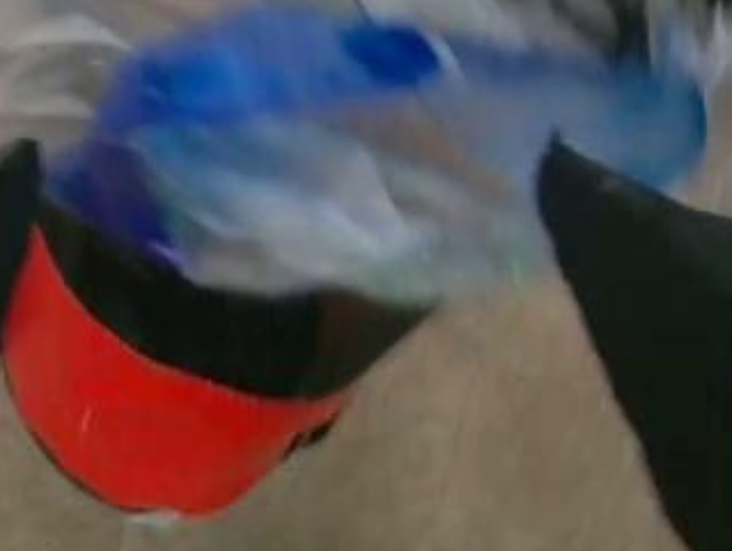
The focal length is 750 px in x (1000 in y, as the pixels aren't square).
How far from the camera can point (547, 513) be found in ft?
1.951

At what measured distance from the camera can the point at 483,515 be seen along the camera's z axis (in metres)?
0.576

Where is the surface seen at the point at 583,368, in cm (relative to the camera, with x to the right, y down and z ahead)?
(17.0, 5.3, 65.3)

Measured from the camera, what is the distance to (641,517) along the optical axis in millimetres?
620

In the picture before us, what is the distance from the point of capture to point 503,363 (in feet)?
2.068

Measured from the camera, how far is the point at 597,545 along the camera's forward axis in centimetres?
59.8

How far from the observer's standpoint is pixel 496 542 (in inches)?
22.48

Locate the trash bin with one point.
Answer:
[150, 407]

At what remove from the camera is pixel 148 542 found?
0.484 metres

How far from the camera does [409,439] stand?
1.896ft
